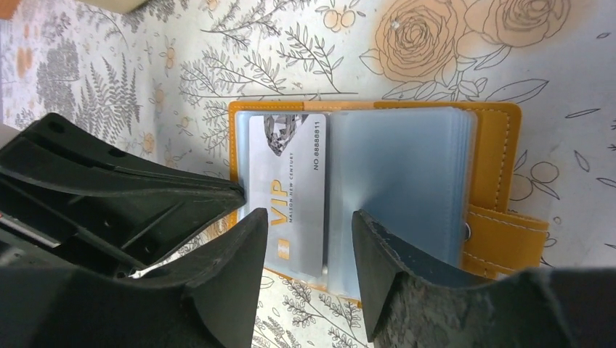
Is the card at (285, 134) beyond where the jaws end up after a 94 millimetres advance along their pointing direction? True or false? false
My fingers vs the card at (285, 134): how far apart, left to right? left by 13 millimetres
